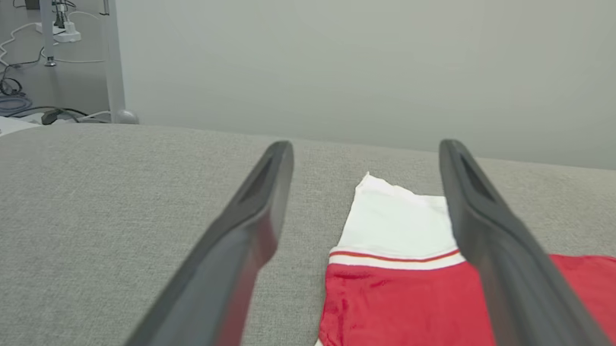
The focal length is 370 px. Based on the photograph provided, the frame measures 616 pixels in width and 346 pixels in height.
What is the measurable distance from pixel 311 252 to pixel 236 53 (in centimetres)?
45.6

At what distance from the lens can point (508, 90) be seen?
2.195ft

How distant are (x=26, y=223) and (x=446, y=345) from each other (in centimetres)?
34.1

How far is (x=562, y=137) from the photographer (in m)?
0.723

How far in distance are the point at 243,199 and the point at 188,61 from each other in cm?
65.0

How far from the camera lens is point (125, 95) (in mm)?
723

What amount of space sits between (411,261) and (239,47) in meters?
0.494

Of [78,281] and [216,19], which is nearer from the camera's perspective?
[78,281]

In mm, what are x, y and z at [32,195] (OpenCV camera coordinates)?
(-245, 19, 357)

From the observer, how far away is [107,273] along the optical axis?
29.3 centimetres

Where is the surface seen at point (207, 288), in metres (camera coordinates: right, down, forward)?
(-0.017, 0.020, 0.069)

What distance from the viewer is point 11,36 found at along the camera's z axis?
165.9cm

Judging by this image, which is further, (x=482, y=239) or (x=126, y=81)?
(x=126, y=81)

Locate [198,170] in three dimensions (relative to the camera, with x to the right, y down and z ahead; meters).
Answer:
(-0.113, -0.004, 0.402)

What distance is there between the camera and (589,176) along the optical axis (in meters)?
0.508

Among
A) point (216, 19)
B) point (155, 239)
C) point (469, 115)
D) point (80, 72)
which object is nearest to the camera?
point (155, 239)

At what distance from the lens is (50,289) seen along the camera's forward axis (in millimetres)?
280

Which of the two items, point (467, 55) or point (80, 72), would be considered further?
point (80, 72)

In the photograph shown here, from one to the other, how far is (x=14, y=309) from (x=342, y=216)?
24.8cm

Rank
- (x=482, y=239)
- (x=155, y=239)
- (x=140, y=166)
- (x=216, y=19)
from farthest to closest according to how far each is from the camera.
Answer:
(x=216, y=19) > (x=140, y=166) > (x=155, y=239) > (x=482, y=239)

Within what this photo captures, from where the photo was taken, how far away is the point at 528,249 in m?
0.069

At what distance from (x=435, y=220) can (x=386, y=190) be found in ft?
0.193

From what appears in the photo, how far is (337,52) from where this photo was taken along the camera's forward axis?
645 millimetres
